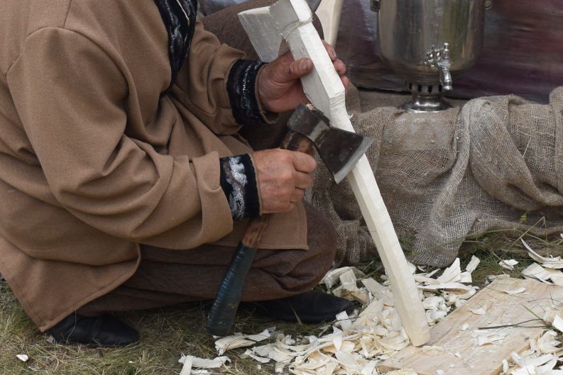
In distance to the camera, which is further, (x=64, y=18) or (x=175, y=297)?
(x=175, y=297)

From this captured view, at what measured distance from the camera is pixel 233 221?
2.52 metres

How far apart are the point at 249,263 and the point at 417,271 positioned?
0.63 metres

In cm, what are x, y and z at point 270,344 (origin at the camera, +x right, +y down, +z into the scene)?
(-2, 35, 282)

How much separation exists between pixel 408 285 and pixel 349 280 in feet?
1.34

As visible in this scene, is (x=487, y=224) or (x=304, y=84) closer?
(x=304, y=84)

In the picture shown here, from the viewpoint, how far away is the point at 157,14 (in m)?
2.55

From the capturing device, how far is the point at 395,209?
3.22 metres

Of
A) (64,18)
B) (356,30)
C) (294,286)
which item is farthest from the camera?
(356,30)

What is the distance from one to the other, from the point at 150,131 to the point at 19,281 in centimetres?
46

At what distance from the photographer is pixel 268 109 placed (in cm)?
283

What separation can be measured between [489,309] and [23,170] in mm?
1111

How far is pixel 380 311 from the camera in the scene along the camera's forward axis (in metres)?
2.89

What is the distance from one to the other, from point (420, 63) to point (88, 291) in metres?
1.11

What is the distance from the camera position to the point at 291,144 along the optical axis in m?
2.66

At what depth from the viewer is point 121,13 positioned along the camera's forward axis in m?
2.46

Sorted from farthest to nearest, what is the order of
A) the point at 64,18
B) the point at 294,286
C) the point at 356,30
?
the point at 356,30 → the point at 294,286 → the point at 64,18

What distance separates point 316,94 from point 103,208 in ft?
1.71

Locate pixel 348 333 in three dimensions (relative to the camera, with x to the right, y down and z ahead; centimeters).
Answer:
(15, 33, 282)

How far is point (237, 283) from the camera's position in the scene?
8.75 ft

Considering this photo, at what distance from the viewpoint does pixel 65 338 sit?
111 inches

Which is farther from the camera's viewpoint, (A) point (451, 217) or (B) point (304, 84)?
(A) point (451, 217)

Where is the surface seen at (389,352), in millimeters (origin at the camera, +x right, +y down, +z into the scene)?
(237, 361, 2727)
